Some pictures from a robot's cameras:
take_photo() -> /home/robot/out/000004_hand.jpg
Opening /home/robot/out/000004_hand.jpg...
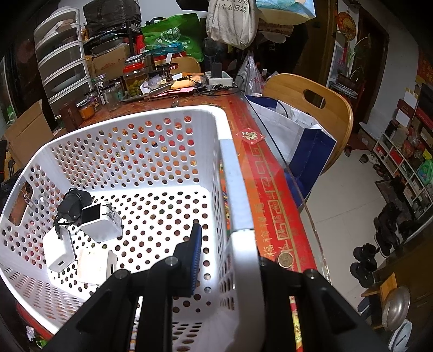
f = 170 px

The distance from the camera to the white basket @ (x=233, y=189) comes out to 91 millimeters.
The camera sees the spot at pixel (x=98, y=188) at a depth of 228 millimeters.
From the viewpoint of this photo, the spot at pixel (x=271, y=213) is 224 millimeters away.
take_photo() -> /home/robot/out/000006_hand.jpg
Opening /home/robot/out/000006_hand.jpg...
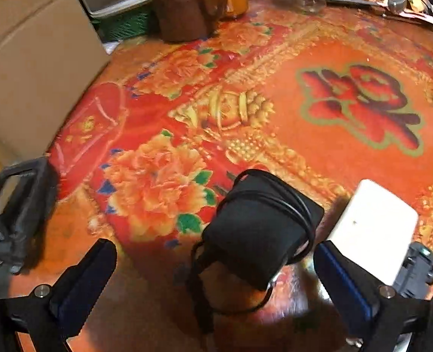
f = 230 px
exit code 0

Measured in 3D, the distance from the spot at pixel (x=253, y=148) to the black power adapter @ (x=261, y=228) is 84 millimeters.
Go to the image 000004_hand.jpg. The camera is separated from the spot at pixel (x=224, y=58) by 887 millimeters.
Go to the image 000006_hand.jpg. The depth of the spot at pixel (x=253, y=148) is 178 millimeters.
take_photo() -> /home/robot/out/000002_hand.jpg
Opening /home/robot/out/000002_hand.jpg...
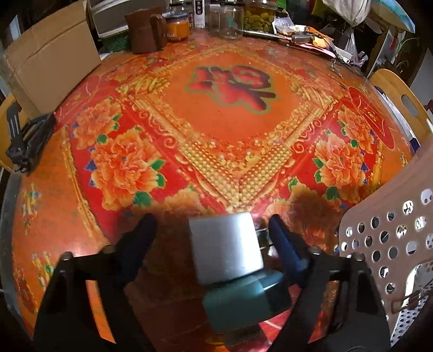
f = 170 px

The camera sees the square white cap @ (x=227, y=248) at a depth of 94 millimeters.
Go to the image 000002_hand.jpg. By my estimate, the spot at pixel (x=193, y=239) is 97 millimeters from the camera.
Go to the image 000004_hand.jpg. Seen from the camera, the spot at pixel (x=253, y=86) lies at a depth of 695 millimeters.
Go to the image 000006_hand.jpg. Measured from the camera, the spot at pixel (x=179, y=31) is 274 millimeters away.
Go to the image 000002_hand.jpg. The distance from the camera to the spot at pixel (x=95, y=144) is 168 millimeters.
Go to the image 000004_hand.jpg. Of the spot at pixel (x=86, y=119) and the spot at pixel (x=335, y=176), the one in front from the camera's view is the spot at pixel (x=86, y=119).
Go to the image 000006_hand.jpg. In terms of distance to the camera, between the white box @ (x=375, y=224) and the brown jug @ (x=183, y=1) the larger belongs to the brown jug.
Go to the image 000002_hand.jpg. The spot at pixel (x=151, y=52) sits 288 millimeters from the camera.
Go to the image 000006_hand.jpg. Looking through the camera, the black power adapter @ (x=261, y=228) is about 109 millimeters away.
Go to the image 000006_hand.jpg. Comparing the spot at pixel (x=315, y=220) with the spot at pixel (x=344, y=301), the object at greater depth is the spot at pixel (x=315, y=220).
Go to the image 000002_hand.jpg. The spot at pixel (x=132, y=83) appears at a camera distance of 225 millimeters.
